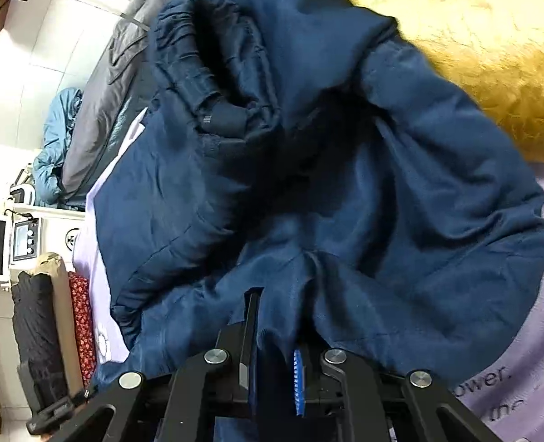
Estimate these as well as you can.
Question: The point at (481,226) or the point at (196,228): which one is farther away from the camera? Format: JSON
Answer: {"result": "point at (196,228)"}

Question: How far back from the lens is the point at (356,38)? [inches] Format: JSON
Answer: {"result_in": 3.6}

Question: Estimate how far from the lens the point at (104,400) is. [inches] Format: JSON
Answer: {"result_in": 2.1}

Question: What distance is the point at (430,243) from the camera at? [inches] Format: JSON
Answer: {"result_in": 4.5}

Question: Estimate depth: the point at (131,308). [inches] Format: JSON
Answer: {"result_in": 14.6}

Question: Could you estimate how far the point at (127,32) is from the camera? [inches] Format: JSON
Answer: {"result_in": 27.8}

